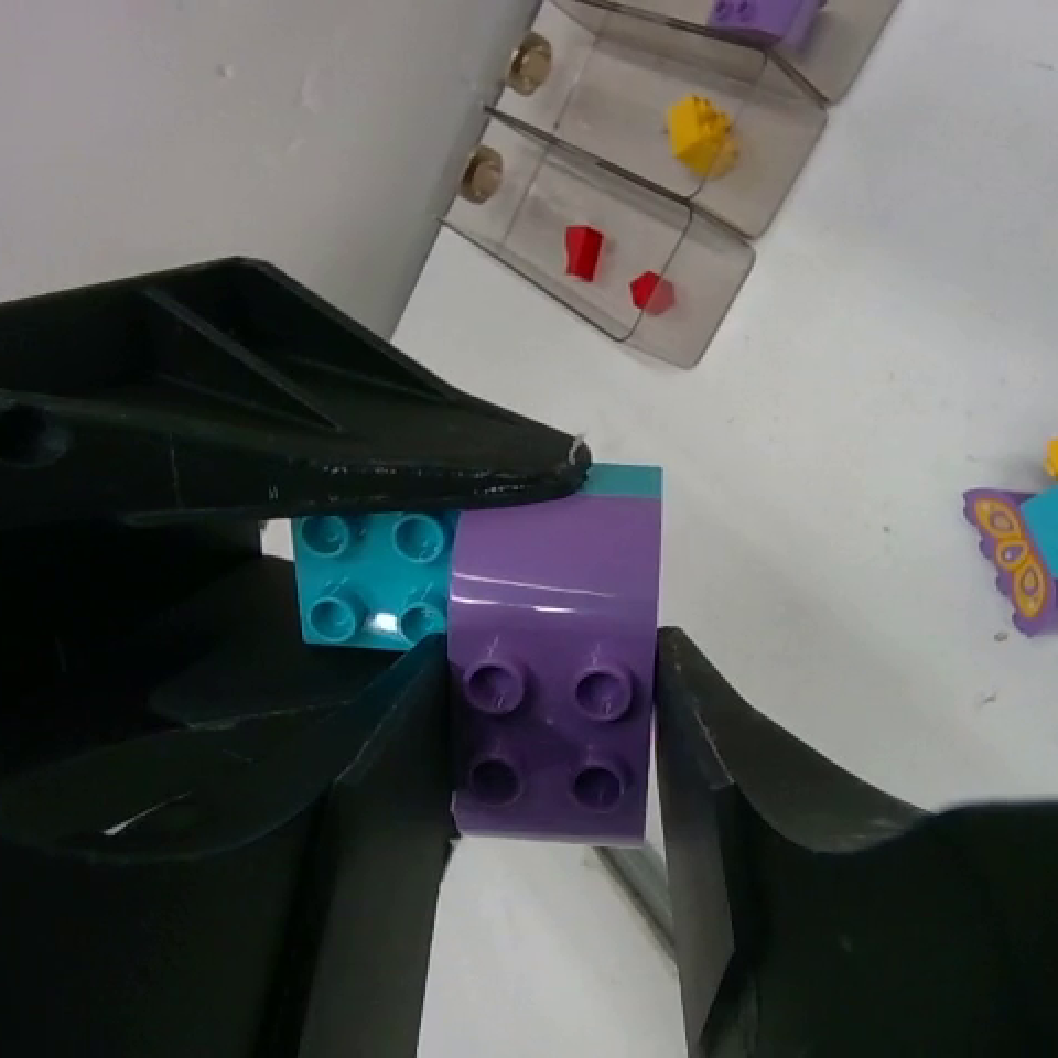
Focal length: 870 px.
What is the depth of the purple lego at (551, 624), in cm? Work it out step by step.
Actual size ≈ 5.4 cm
Opposite edges: (540, 835), (559, 501)
Size in pixels = √((559 − 540)² + (835 − 501)²) = 335 px
Distance = focal length × actual size ÷ size in pixels = 870 × 5.4 ÷ 335 = 14.0 cm
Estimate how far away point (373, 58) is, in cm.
68.2
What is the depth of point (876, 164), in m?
0.432
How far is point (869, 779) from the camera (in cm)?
39.7
